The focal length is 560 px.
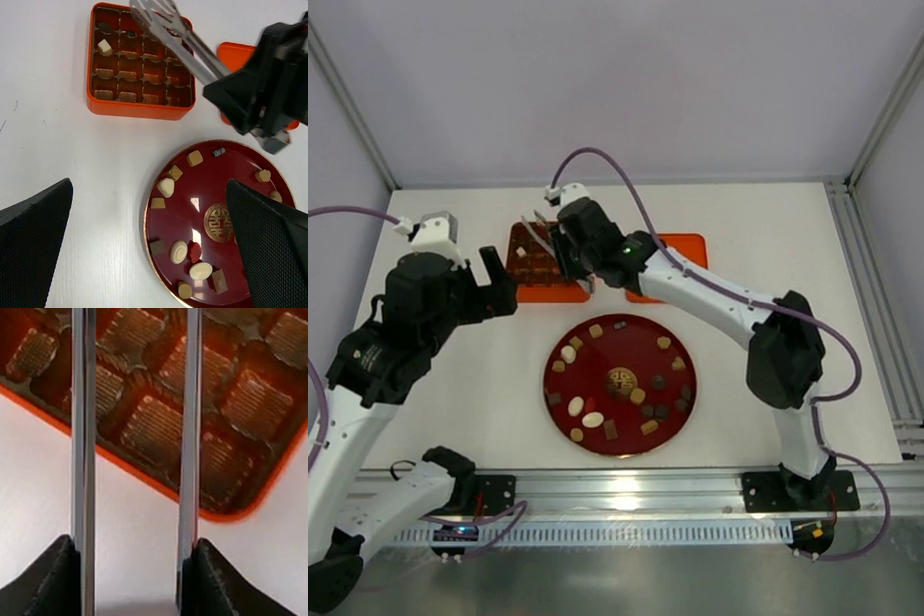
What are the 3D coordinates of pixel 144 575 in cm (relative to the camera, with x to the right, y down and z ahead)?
(-0.6, 6.7, 32.3)

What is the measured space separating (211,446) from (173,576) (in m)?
0.079

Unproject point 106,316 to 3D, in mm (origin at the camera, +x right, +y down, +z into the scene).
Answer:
(-28, -87, 333)

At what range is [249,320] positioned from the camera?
0.327 meters

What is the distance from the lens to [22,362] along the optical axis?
13.32 inches

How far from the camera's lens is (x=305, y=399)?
0.921 ft

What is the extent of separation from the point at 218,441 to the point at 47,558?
20.8cm

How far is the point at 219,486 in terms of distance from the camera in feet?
1.049

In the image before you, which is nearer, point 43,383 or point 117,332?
point 43,383

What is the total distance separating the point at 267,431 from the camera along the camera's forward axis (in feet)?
1.047

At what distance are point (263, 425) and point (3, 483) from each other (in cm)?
15.9

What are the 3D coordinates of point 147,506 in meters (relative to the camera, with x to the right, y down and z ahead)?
(-0.004, 0.027, 0.328)

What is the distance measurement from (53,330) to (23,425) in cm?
6.0

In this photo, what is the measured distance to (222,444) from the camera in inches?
12.65

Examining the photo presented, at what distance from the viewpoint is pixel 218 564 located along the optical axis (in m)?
0.122

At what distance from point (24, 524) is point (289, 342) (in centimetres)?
18.9

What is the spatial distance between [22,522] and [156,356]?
12.7cm

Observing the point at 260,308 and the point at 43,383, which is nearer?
the point at 43,383

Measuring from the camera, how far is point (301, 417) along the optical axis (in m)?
0.271

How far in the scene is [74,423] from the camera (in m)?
0.297
